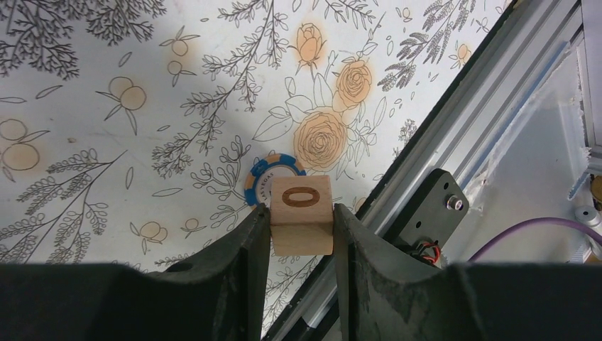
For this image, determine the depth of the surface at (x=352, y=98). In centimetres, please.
19.3 cm, roughly.
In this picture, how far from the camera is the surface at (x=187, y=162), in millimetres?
Approximately 154 mm.
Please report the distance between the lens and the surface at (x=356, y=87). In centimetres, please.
It's roughly 19.1 cm from the lens.
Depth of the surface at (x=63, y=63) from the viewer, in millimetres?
The surface at (x=63, y=63) sits about 118 mm away.
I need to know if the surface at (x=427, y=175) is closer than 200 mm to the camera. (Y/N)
N
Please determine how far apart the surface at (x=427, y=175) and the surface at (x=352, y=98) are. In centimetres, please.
I get 10.7 cm.
